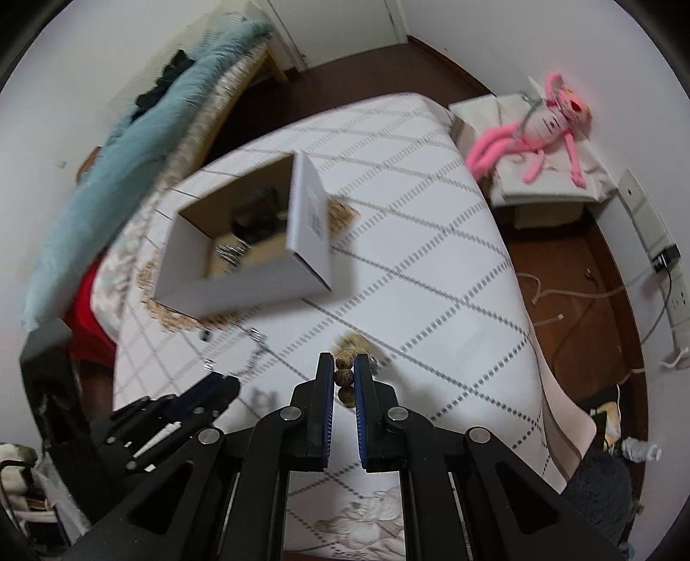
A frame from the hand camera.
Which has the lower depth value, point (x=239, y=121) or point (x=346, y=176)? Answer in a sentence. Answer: The nearer one is point (x=346, y=176).
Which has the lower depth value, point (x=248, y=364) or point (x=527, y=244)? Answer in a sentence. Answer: The nearer one is point (x=248, y=364).
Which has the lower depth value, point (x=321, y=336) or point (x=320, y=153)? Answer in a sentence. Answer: The nearer one is point (x=321, y=336).
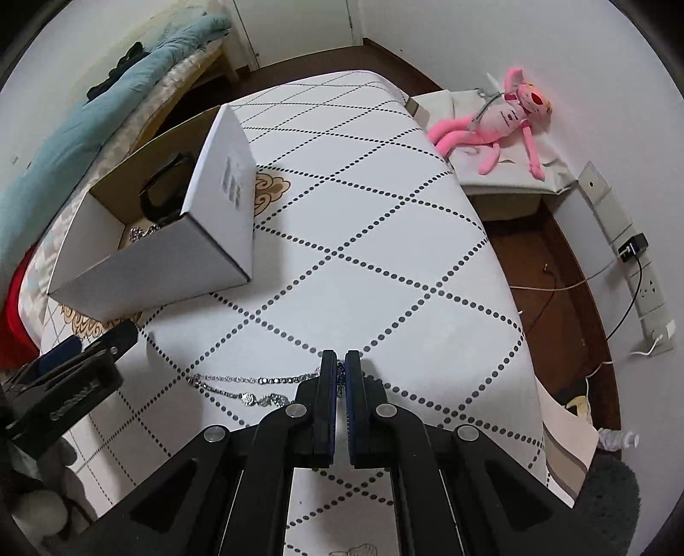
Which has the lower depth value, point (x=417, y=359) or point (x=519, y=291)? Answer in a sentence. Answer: The nearer one is point (x=417, y=359).
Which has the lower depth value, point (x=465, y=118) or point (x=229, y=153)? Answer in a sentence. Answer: The nearer one is point (x=229, y=153).
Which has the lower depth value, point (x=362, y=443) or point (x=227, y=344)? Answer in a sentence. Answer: The nearer one is point (x=362, y=443).
